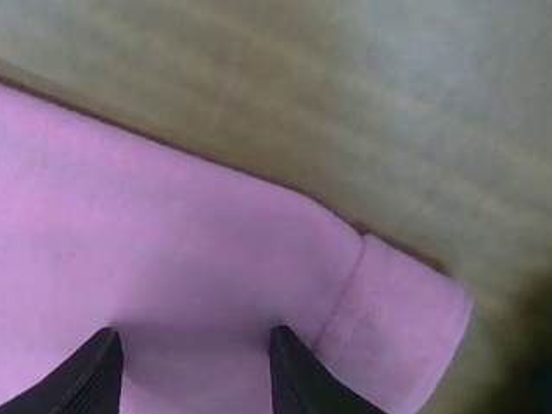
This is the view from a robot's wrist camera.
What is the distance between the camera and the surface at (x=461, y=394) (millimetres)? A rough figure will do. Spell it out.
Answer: One hundred sixty millimetres
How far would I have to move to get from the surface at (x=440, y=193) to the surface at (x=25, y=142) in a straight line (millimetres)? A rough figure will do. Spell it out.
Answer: Eighty-four millimetres
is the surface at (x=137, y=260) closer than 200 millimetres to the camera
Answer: Yep
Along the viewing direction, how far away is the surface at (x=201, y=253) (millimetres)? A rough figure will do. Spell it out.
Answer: One hundred forty-two millimetres
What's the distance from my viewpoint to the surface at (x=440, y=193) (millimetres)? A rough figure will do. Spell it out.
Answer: One hundred forty-three millimetres
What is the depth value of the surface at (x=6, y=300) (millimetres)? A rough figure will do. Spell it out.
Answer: One hundred forty-five millimetres
